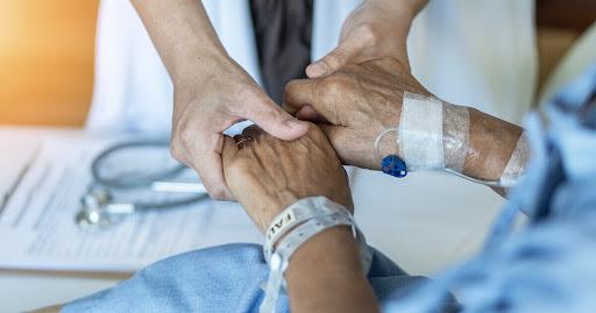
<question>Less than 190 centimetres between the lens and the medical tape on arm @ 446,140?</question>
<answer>Yes</answer>
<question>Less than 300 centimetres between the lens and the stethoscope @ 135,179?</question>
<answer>Yes</answer>
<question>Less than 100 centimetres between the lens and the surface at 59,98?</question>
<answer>No</answer>
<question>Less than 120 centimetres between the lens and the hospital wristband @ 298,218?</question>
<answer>Yes</answer>
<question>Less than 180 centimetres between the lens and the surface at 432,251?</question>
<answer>Yes</answer>
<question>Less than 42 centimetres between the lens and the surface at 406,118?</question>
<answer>No</answer>
